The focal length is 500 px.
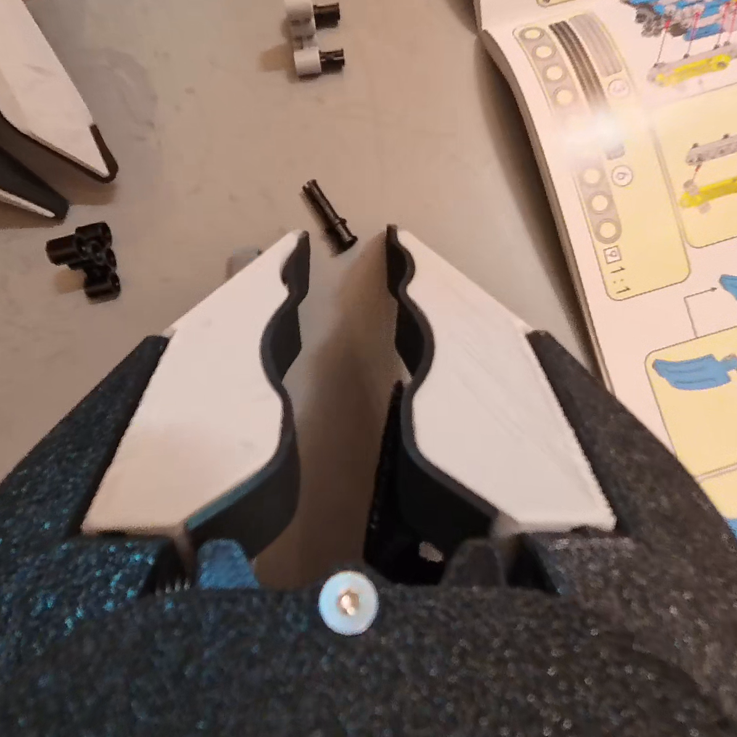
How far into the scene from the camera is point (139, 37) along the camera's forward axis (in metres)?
0.148

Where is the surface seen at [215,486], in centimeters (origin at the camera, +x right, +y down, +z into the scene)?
(-2.1, 1.5, 7.0)

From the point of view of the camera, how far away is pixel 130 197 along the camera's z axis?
150mm

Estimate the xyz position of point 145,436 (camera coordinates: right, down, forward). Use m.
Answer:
(-0.033, 0.009, 0.076)

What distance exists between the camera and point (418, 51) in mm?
148

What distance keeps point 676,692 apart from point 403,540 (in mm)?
106

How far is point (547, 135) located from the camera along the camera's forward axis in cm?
13.5

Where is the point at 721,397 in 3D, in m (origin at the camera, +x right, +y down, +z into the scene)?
(0.101, 0.006, 0.149)

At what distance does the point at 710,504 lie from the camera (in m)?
0.070

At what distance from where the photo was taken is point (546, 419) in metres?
0.080

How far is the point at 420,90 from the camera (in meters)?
0.149

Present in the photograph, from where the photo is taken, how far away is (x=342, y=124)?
0.149m

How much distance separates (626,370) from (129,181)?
0.535ft

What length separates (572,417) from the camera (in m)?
0.080
